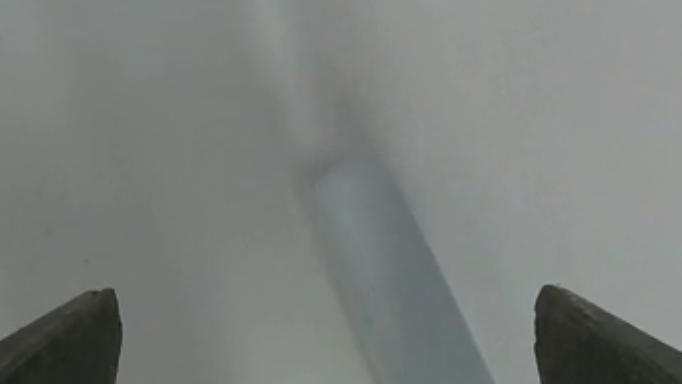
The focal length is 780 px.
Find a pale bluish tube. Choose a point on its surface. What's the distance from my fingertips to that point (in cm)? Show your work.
Where the fingertips would meet: pixel (323, 304), depth ~ 14.9 cm
Pale bluish tube: pixel (410, 333), depth ~ 24.0 cm
Forward = object depth - fingertip depth = 24.0 - 14.9 = 9.1 cm
Right of the fingertips ~ 2.6 cm
Down from the fingertips ~ 1.9 cm
Distance = sqrt(forward**2 + right**2 + down**2) = sqrt(9.1**2 + 2.6**2 + 1.9**2) = 9.7 cm
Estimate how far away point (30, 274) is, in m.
0.252
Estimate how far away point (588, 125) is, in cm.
23.9
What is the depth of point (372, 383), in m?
0.240
